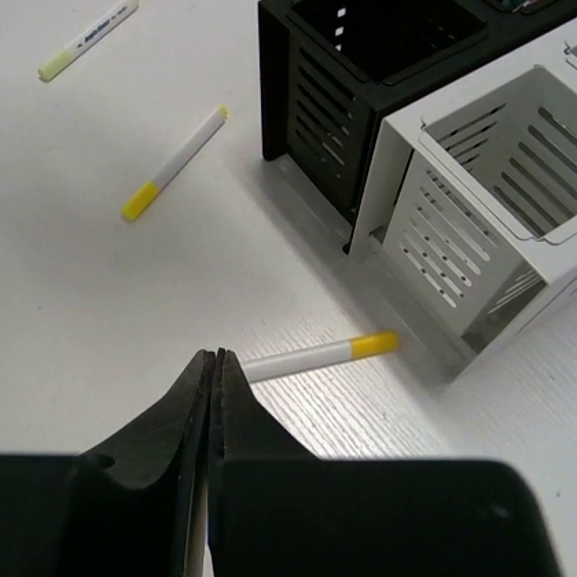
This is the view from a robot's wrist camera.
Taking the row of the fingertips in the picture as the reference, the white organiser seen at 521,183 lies above it.
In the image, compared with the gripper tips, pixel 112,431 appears lower.
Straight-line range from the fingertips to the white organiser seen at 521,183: 254 millimetres.
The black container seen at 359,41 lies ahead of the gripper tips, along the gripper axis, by 268 millimetres.
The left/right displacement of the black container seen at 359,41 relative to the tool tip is 82 millimetres to the right.
